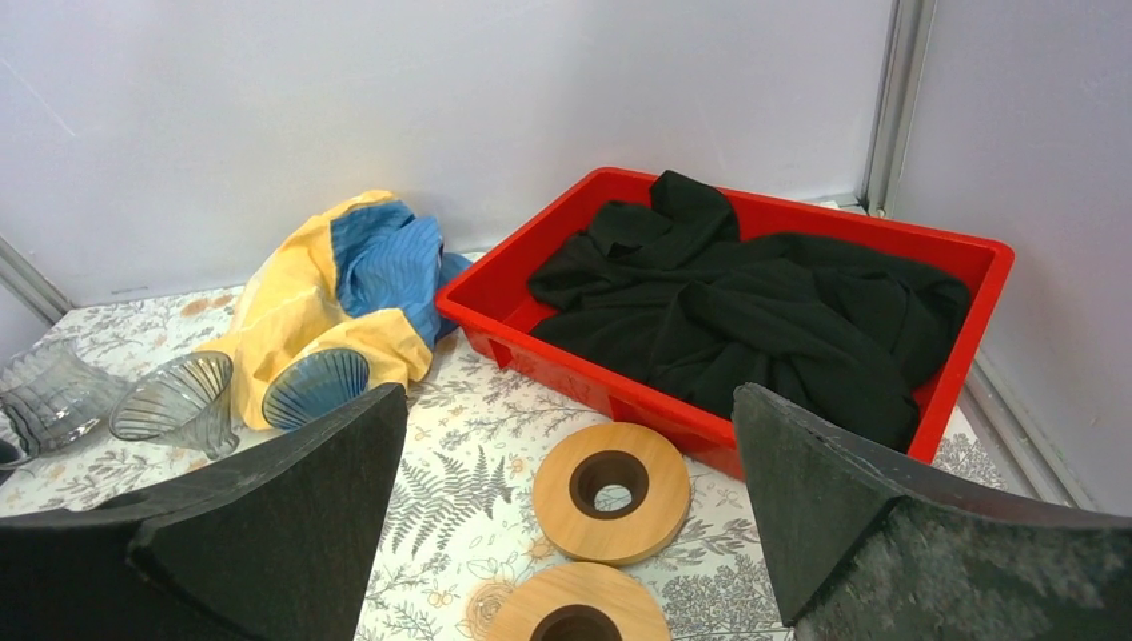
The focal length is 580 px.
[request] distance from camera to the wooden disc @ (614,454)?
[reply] 45.8 cm
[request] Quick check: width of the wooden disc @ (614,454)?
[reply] 11.9 cm
